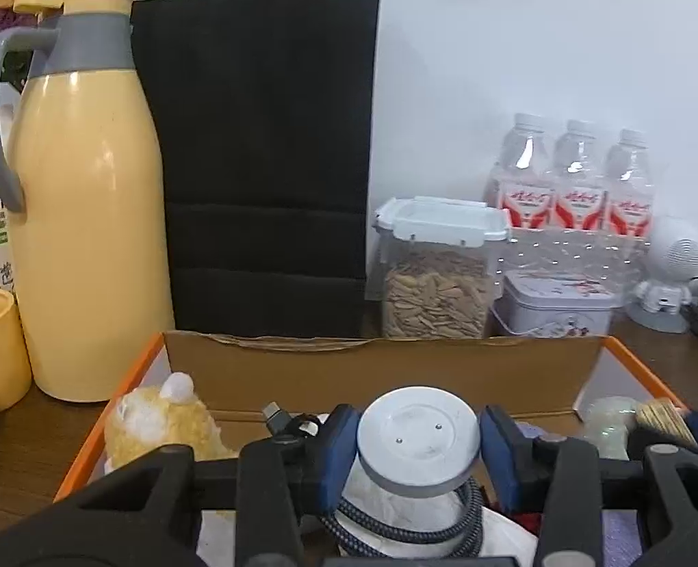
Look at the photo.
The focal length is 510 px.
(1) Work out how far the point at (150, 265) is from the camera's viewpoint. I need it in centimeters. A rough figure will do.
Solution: 39 centimeters.
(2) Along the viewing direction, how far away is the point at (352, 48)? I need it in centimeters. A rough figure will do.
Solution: 40 centimeters.
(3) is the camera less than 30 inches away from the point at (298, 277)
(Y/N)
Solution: Y.
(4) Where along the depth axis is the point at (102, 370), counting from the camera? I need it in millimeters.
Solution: 366 millimeters.
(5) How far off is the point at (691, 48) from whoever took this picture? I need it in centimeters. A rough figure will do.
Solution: 47 centimeters.
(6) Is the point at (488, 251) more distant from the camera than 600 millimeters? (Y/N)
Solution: N.
